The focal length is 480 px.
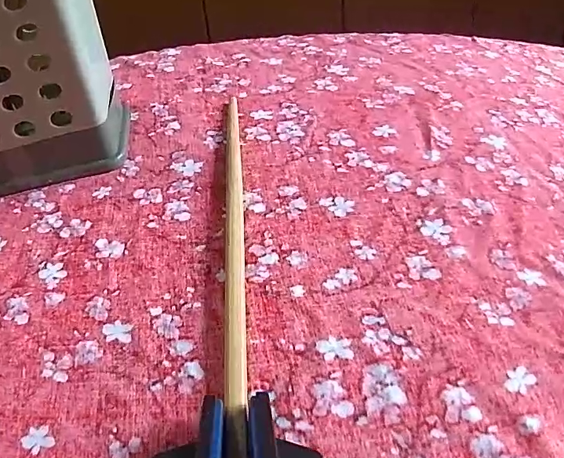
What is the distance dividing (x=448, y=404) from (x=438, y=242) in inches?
2.50

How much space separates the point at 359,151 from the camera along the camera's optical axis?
0.687 feet

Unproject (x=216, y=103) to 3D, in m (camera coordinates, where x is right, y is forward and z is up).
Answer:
(-0.033, 0.243, 0.065)

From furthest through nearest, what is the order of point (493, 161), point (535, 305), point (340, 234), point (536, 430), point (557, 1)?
point (557, 1)
point (493, 161)
point (340, 234)
point (535, 305)
point (536, 430)

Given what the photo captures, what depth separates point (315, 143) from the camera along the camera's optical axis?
21.4cm

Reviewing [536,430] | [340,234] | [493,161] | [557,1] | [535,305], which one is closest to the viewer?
[536,430]

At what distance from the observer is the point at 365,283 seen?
158mm

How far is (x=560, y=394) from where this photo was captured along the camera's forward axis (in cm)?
12.4

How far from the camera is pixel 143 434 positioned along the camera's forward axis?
0.122m

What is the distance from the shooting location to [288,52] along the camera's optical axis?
0.283 metres

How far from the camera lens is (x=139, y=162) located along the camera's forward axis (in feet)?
0.694

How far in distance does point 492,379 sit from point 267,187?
4.40 inches

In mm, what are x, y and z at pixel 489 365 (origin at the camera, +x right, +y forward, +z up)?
(63, 133, -39)

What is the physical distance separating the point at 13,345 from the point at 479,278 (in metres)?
0.162

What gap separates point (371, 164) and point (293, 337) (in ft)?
0.300

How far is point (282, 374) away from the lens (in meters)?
0.135

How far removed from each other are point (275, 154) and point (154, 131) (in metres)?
0.063

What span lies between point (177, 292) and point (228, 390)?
0.145 ft

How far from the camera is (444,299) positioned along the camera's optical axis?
15.2cm

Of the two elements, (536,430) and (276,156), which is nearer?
(536,430)

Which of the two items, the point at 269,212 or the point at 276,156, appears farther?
the point at 276,156

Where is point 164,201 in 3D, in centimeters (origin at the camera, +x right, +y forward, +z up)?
(-4.7, 19.1, 1.1)

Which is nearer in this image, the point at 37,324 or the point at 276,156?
the point at 37,324
